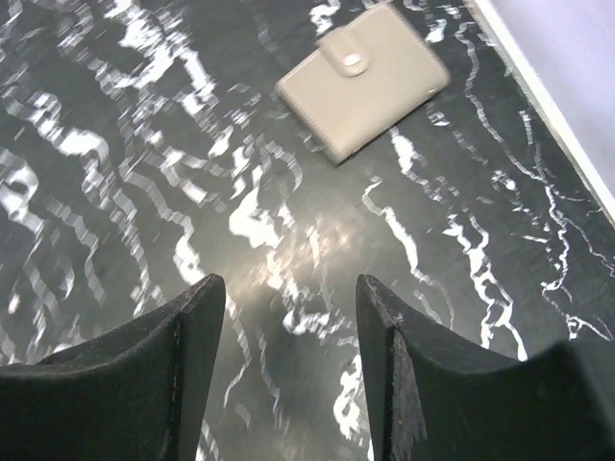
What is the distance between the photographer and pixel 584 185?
31.7cm

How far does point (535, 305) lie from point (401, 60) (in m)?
0.205

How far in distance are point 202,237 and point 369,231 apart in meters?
0.121

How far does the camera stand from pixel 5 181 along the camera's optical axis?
29.6cm

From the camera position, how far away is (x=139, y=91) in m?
0.310

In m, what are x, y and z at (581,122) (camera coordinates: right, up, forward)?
(0.213, 0.084, 0.321)

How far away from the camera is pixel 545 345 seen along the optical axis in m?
0.299

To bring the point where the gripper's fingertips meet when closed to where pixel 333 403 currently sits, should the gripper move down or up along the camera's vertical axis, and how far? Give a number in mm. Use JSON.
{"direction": "down", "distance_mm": 101}

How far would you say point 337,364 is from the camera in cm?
29.0

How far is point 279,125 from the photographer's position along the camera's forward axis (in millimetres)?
312

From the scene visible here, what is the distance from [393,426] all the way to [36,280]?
29.4 centimetres

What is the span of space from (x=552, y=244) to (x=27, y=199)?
38.5cm

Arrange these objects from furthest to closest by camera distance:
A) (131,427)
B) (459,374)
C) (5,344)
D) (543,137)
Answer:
1. (543,137)
2. (5,344)
3. (131,427)
4. (459,374)

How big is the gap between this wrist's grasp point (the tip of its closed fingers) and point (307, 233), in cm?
15.4

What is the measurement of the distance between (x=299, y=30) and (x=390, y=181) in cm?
13.8

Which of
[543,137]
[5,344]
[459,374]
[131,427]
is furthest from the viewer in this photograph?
[543,137]

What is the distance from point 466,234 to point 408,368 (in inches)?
10.25

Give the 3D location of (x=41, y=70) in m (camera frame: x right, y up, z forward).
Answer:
(-0.198, 0.119, 0.309)

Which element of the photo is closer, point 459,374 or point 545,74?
point 459,374

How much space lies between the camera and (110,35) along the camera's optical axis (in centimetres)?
31.6

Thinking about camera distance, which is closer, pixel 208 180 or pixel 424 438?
pixel 424 438

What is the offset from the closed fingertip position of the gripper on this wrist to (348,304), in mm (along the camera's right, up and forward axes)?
(36, -34, 147)

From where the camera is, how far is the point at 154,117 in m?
0.308

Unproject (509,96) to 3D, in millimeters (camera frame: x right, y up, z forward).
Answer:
(158, 105, 324)

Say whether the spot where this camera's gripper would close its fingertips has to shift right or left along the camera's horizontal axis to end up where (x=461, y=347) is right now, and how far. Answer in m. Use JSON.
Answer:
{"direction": "right", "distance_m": 0.037}

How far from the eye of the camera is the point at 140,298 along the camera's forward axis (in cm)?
29.0
